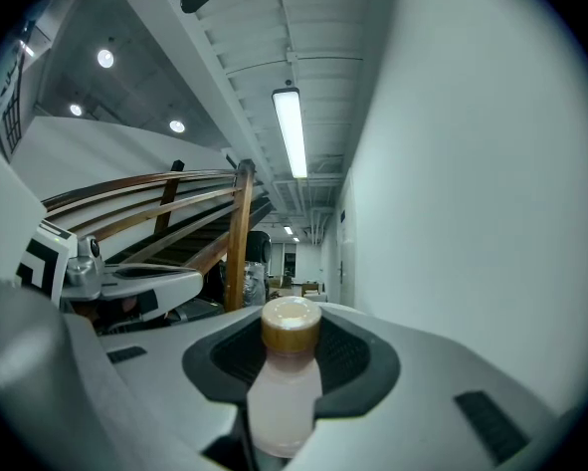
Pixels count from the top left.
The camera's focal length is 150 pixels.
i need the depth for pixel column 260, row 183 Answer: Roughly 204.4cm.
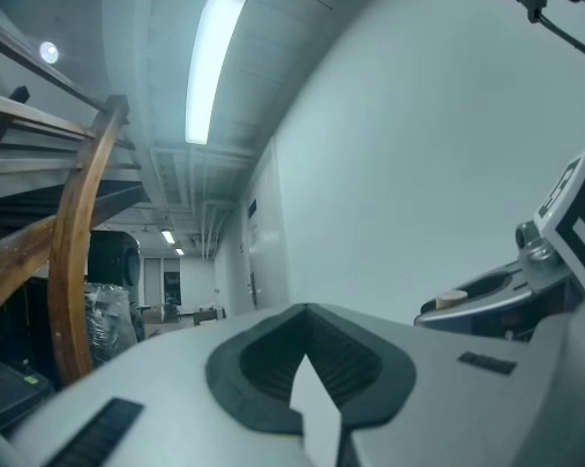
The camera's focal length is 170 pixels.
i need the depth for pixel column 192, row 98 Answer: Roughly 73.1cm.
